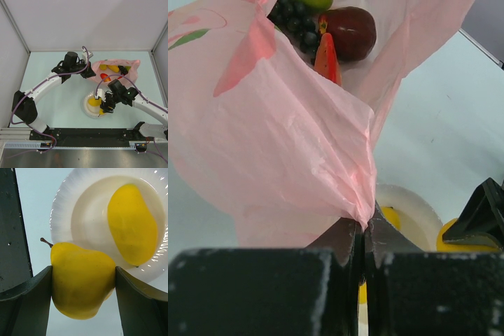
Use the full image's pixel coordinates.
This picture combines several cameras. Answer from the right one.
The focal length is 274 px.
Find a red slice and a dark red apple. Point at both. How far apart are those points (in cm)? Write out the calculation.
Red slice: at (327, 59), depth ~ 36.0 cm
Dark red apple: at (349, 31), depth ~ 38.9 cm
Gap across the image ~ 5.9 cm
Depth gap = 38.9 - 36.0 = 2.9 cm
Distance = sqrt(gap across the image**2 + depth gap**2) = sqrt(5.9**2 + 2.9**2) = 6.6 cm
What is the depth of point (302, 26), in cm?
39.6
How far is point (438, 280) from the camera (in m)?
0.03
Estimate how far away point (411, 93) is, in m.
0.48
